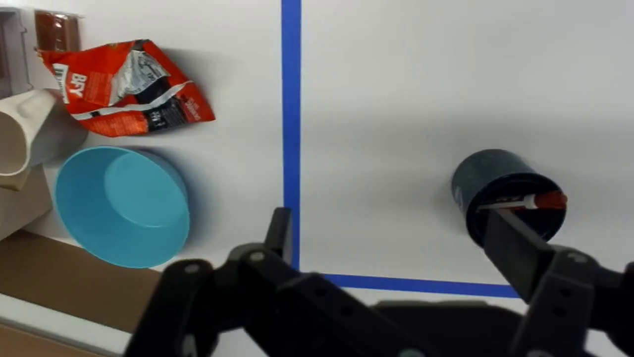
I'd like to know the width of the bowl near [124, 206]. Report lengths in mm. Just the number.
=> 178
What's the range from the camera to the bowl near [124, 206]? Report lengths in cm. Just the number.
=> 53.6
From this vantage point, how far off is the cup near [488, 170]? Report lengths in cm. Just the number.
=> 41.4
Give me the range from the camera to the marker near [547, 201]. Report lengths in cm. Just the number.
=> 38.7
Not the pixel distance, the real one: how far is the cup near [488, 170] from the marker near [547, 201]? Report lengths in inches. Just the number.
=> 2.6
